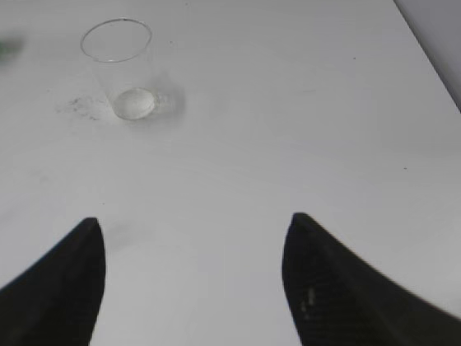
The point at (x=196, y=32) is 0 in above the tabletop.
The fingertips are 9 in off the tabletop.
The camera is 13 in above the tabletop.
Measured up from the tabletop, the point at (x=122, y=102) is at 1 in.
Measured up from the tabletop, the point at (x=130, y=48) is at 2 in.
